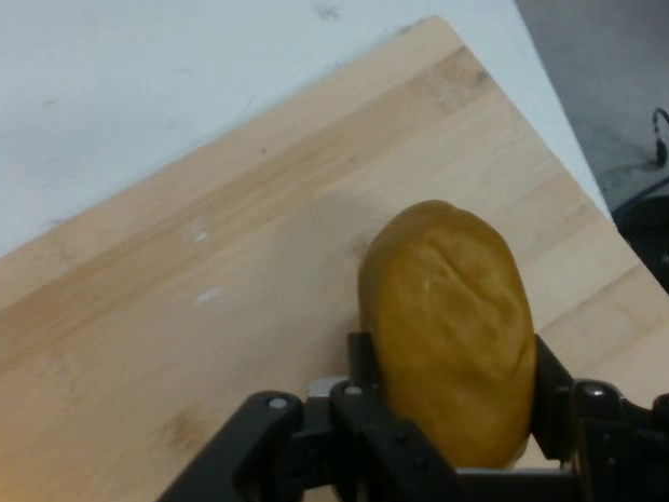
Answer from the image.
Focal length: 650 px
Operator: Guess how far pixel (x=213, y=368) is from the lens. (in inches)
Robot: about 10.3 inches
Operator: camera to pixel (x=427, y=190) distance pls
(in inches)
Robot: about 11.2 inches
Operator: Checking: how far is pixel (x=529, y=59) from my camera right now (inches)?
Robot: about 12.0 inches
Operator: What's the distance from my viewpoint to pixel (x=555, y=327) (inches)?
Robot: about 10.6 inches
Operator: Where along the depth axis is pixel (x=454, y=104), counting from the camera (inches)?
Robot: about 11.6 inches
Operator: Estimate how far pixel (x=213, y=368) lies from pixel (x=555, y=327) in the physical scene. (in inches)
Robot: about 5.5 inches
